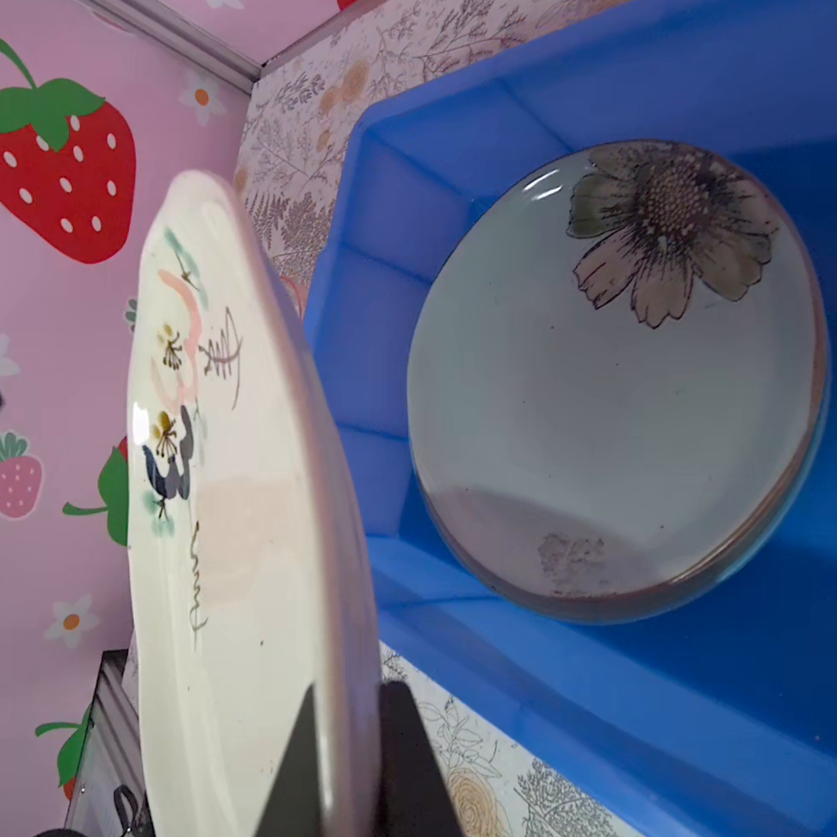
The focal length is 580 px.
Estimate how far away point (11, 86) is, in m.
0.62
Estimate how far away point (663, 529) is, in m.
0.22
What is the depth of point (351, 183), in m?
0.33
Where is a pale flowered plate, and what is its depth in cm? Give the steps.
Pixel: (619, 352)
Opposite edges: (617, 144), (617, 620)
Size in pixels = 620 - 144 = 476 px
Actual size ≈ 19.5 cm
Distance = focal length * actual size / size in pixels = 580 * 19.5 / 476 = 23.8 cm
